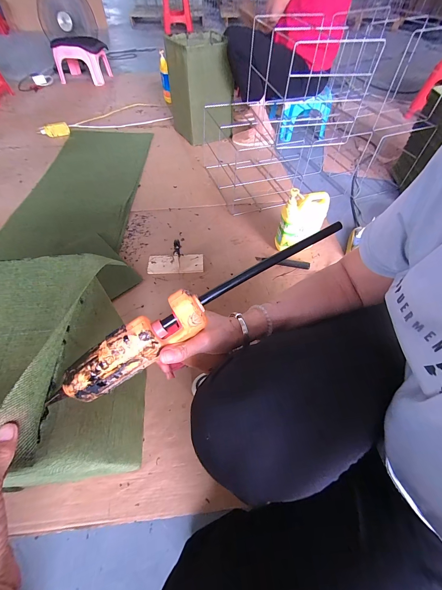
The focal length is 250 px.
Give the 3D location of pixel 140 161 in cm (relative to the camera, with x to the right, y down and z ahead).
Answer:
(-47.8, -79.5, 148.6)

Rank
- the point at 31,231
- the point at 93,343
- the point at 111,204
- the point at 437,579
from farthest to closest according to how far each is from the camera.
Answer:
the point at 111,204 > the point at 31,231 > the point at 93,343 > the point at 437,579

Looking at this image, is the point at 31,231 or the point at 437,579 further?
the point at 31,231

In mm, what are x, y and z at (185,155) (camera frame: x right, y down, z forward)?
(-194, -757, 1361)

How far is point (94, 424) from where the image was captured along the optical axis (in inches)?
14.03

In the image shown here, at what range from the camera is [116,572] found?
1.580 feet

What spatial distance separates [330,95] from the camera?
1192 mm

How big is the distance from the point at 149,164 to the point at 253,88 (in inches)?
23.10

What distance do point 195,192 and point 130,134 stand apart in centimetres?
72.1

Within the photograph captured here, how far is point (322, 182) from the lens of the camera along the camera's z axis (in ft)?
3.986

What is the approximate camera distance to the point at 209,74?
3.888 ft

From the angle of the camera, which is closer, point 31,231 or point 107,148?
point 31,231

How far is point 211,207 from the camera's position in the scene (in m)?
1.108

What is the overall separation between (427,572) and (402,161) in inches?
54.99

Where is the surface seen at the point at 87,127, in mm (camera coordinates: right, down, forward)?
(-789, -988, 1478)

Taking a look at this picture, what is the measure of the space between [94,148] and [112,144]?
0.102 m

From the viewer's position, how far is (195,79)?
1177 millimetres

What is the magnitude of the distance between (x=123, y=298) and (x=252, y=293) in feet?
1.405

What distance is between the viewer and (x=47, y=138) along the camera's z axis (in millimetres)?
1429

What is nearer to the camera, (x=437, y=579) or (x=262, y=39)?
(x=437, y=579)

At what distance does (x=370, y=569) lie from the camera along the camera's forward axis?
0.704ft

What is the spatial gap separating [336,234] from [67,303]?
0.982 meters

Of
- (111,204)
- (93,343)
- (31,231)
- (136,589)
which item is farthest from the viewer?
(111,204)
